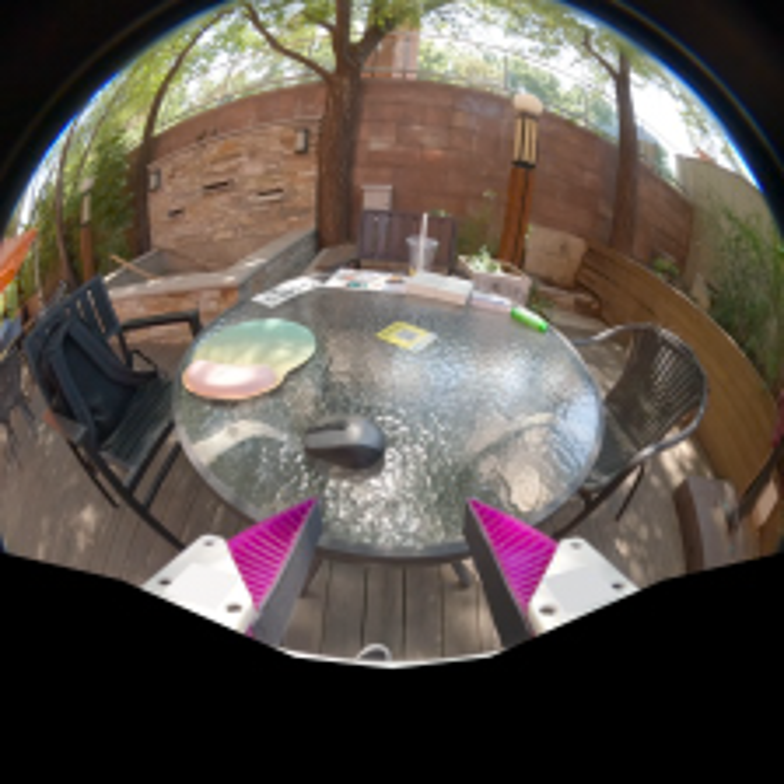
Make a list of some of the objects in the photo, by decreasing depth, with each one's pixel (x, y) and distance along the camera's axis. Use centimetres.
- potted plant: [481, 271], 178.2 cm
- black metal chair: [383, 236], 135.4 cm
- white paper: [344, 278], 78.6 cm
- clear plastic cup: [421, 253], 77.7 cm
- white paper: [299, 285], 73.2 cm
- white box: [425, 285], 71.4 cm
- green marker: [526, 316], 64.9 cm
- yellow card: [400, 334], 55.7 cm
- pastel mouse pad: [246, 358], 45.8 cm
- black computer mouse: [348, 442], 31.1 cm

